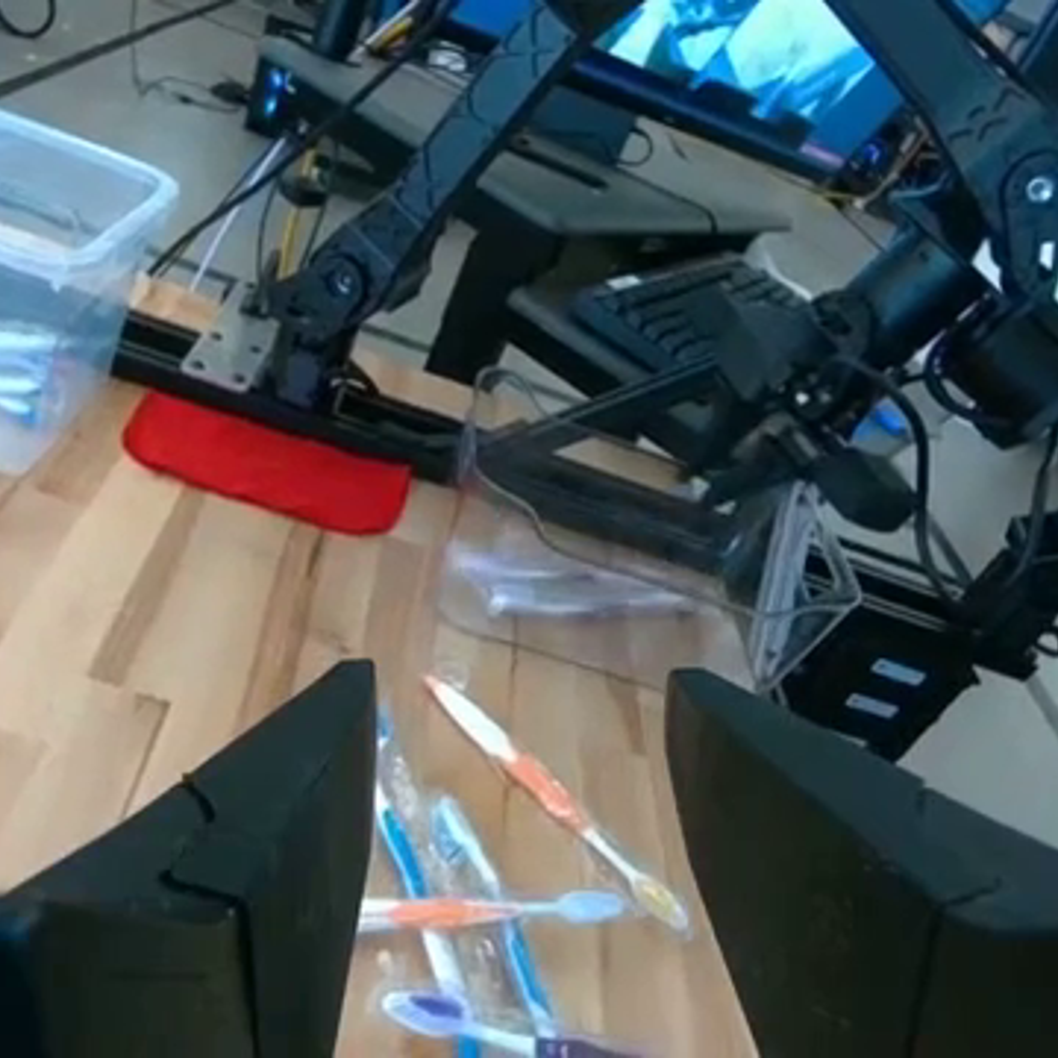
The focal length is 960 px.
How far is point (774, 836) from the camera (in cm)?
7.9
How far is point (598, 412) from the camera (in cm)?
68.1
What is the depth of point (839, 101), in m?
1.14
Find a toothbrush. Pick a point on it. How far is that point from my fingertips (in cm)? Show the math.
Where the fingertips would meet: at (525, 704), depth ≈ 11.0 cm
Toothbrush: at (477, 724), depth ≈ 52.0 cm
Ahead = object depth - fingertip depth = 52.0 - 11.0 = 41.0 cm
Right of the fingertips ≈ 1.2 cm
Down from the fingertips ≈ 8.3 cm
Distance = √(ahead² + right² + down²) = √(41.0² + 1.2² + 8.3²) = 41.8 cm
